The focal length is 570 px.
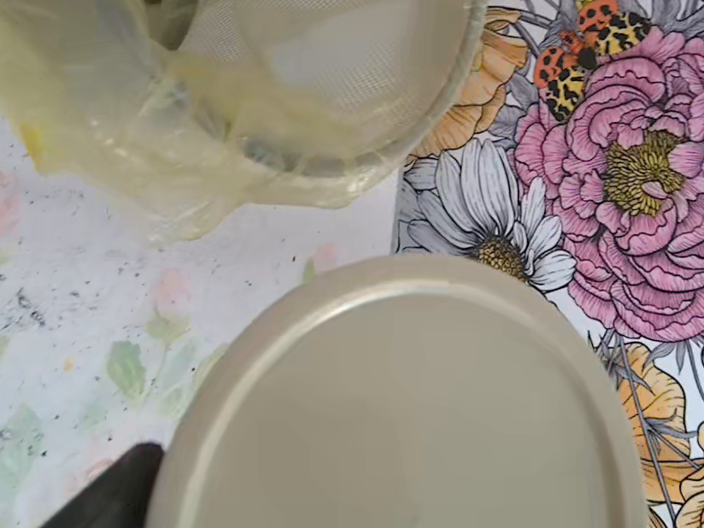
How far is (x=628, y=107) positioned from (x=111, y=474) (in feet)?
2.209

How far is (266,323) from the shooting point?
0.318 feet

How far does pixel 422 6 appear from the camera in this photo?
34.1 centimetres

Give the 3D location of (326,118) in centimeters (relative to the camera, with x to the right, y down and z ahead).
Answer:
(-1.1, -6.5, 27.0)

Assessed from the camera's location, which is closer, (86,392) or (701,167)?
(86,392)

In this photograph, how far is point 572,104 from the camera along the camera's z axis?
67.3 centimetres

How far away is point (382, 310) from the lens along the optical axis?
0.320 ft

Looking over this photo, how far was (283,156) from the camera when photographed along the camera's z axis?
0.767 feet

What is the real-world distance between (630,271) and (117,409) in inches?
20.78

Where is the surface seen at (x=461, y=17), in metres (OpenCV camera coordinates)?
(0.067, -0.142, 0.331)

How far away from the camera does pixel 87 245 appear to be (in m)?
0.481

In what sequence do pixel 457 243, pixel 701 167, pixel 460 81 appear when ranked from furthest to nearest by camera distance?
pixel 457 243, pixel 701 167, pixel 460 81

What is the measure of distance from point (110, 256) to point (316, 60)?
23.7 cm

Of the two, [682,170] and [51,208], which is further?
[682,170]

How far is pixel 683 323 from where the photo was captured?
0.611 meters

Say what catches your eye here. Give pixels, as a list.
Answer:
- cream lid (393,470)

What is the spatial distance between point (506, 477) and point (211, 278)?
19.40 inches

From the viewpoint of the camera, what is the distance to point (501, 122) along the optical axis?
74.0cm
